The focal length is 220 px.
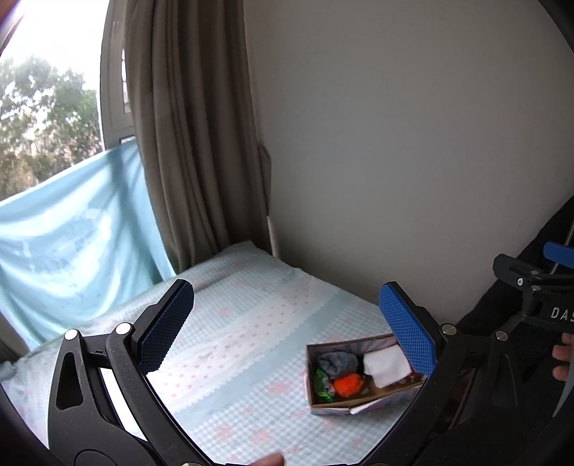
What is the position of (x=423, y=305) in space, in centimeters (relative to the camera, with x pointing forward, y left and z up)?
(64.2, -48.8, -28.9)

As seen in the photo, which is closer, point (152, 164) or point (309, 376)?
point (309, 376)

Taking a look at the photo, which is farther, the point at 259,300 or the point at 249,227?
the point at 249,227

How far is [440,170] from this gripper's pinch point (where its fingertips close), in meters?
0.570

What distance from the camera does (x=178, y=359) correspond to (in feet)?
1.881

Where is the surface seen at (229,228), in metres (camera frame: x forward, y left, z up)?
(1.149, 0.306, -0.024)

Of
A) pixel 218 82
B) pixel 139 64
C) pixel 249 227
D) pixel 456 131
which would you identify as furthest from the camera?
pixel 249 227

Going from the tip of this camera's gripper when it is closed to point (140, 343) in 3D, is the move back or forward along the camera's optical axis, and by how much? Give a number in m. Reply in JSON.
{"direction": "back", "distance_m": 0.066}

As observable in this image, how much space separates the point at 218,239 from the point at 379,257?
0.771 m

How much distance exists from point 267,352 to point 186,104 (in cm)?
96.3

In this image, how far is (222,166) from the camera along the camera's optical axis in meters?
0.980

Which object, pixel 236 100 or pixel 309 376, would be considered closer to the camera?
pixel 309 376

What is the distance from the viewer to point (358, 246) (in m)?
0.790

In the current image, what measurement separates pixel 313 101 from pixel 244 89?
1.152ft

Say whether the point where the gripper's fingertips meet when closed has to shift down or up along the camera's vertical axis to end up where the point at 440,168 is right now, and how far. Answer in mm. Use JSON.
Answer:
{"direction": "up", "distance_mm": 185}

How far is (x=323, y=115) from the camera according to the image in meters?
0.691

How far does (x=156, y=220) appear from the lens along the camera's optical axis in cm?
85.1

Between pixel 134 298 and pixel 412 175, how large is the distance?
1.137 metres

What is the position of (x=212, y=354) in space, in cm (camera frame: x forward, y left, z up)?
(60.6, 24.3, -42.6)

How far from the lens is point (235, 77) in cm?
79.3

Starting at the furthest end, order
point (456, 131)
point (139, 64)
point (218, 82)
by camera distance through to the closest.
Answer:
point (218, 82)
point (139, 64)
point (456, 131)

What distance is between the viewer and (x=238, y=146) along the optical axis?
0.971 meters

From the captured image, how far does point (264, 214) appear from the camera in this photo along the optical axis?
3.824ft

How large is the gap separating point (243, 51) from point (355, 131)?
24.07 inches

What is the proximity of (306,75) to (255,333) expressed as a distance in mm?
921

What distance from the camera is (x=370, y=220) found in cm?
71.7

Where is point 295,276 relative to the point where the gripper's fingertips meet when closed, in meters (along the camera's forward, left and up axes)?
(0.809, -0.038, -0.192)
